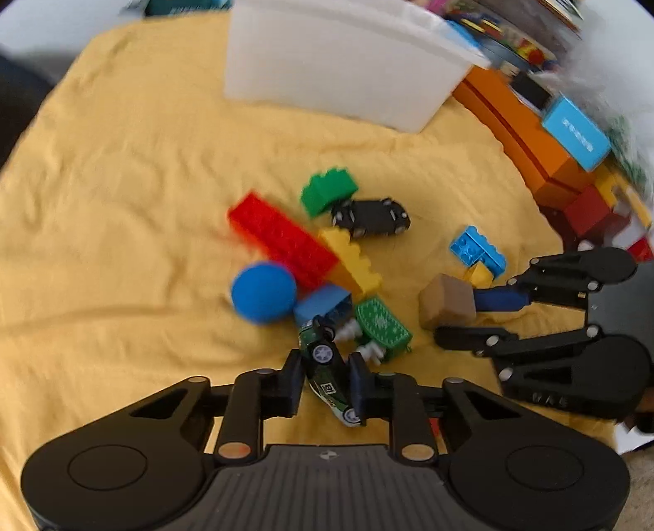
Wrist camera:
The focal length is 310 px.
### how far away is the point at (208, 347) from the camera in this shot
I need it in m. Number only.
0.157

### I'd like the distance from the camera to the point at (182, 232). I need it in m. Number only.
0.188

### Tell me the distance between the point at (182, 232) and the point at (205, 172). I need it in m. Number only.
0.060

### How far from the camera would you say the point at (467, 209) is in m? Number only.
0.293

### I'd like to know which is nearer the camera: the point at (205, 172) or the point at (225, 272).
point at (225, 272)

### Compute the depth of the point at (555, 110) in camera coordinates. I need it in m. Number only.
0.300

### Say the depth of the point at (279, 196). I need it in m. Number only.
0.229

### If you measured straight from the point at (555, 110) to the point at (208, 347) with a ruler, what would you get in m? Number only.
0.484

